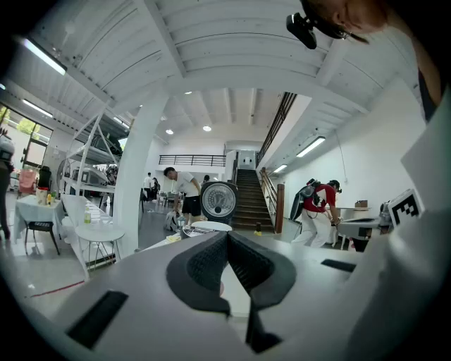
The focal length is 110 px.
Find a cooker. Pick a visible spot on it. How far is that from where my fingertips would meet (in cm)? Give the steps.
Where the fingertips would meet: pixel (232, 228), depth ≈ 11.0 cm
Cooker: pixel (217, 204), depth ≈ 71.7 cm
Ahead = object depth - fingertip depth = 71.7 - 11.0 = 60.7 cm
Right of the fingertips ≈ -6.2 cm
Down from the fingertips ≈ 11.8 cm
Straight-line distance = √(ahead² + right² + down²) = √(60.7² + (-6.2)² + 11.8²) = 62.1 cm
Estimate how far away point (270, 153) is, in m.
3.615
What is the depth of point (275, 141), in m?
2.993
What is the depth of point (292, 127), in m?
1.901
